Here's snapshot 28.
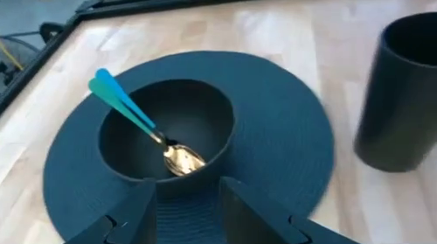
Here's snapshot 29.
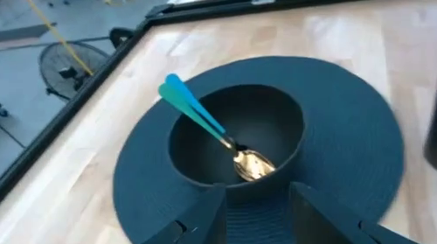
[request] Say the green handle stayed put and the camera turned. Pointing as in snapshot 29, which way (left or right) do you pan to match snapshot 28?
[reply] right
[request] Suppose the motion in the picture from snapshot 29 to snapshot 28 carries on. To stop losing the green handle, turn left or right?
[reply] left
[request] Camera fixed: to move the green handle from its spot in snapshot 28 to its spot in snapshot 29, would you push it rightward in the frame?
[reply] yes
